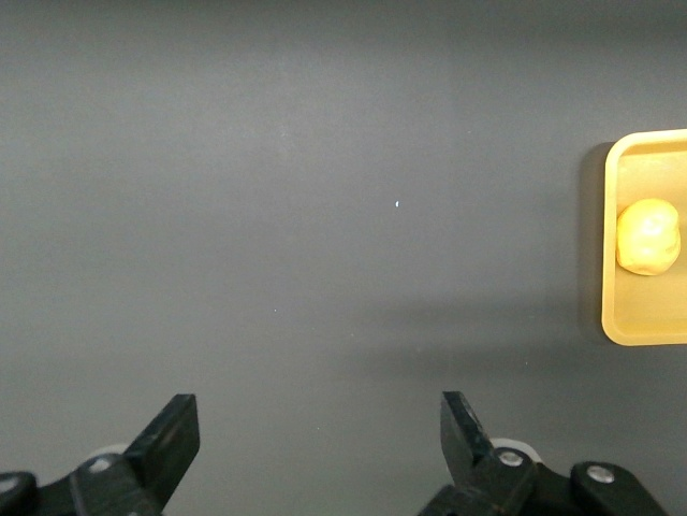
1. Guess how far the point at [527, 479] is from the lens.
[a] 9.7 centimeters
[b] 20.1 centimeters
a
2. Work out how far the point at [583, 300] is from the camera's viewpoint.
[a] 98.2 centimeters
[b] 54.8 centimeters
b
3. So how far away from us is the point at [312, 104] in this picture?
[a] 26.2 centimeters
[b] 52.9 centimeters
b
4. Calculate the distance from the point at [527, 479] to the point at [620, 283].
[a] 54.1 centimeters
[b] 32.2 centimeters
a
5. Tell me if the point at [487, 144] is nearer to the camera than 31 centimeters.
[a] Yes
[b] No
b
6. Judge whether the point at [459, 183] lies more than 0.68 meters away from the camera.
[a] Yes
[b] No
b
